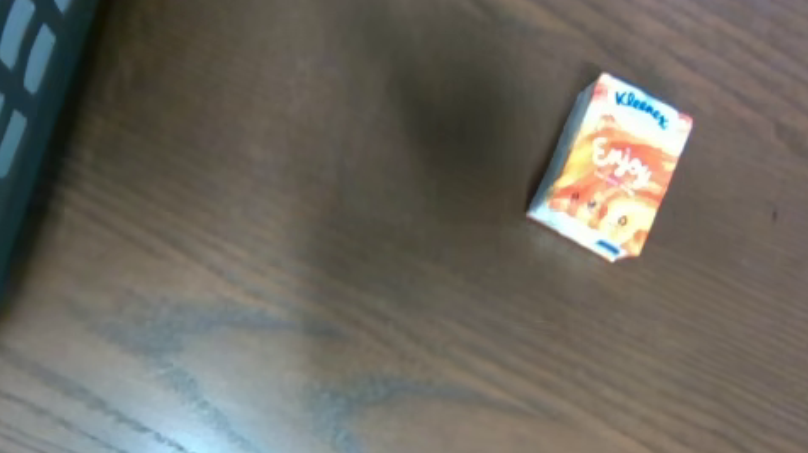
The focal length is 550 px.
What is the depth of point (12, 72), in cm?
19.7
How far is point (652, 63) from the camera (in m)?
0.29
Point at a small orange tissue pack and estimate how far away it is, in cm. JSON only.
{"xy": [601, 190], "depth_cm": 24.7}
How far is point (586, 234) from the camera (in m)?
0.26
